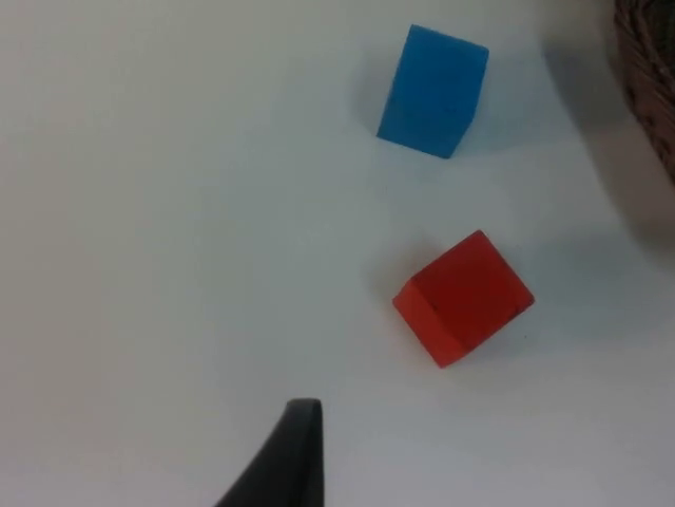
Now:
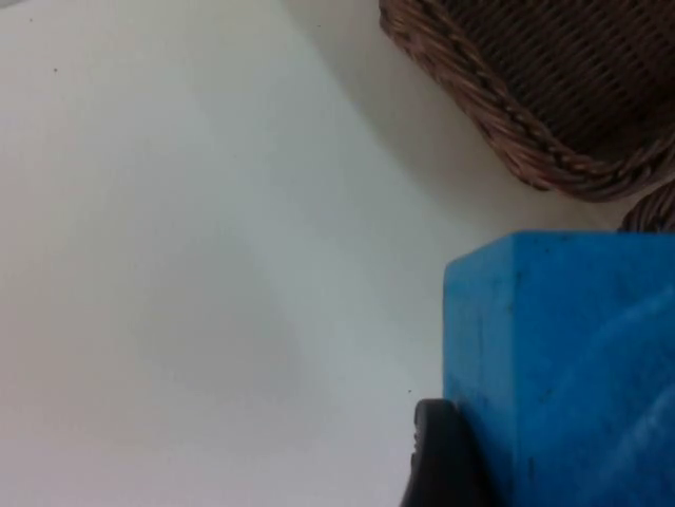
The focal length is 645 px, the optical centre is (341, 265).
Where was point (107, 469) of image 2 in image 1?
[252, 75]
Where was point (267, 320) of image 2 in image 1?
[374, 24]
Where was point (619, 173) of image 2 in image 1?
out of view
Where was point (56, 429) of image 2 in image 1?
[226, 44]
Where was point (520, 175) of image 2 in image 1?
out of view
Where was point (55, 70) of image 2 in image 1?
out of view
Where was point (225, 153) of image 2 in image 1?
out of view
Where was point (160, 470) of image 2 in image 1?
[286, 86]
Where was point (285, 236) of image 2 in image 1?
out of view
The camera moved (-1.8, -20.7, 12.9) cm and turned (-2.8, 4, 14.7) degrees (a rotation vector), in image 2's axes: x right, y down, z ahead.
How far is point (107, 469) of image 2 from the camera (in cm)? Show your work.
Same point in image 1: (252, 75)
Lens distortion: small
With the camera's turn undone = (252, 75) rotated by (2.8, -4, -14.7) degrees = (153, 73)
Shift in y = 73 - 469 = -396 px
Pixels from centre = 73 - 265 = -192 px
Depth = (focal length * move down - pixels from centre * move ahead) / shift = (645 * (-20.7) - (-192) * 12.9) / (-396) = (-13351.5 - (-2476.8)) / (-396) = -10874.7 / (-396) = 27.5 cm
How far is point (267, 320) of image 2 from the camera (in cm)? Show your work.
Same point in image 1: (374, 24)
Lens distortion: small
With the camera's turn undone = (374, 24) rotated by (2.8, -4, -14.7) degrees = (262, -8)
Shift in y = -8 - 320 = -328 px
Pixels from centre = -8 - 265 = -273 px
Depth = (focal length * move down - pixels from centre * move ahead) / shift = (645 * (-20.7) - (-273) * 12.9) / (-328) = (-13351.5 - (-3521.7)) / (-328) = -9829.8 / (-328) = 30.0 cm
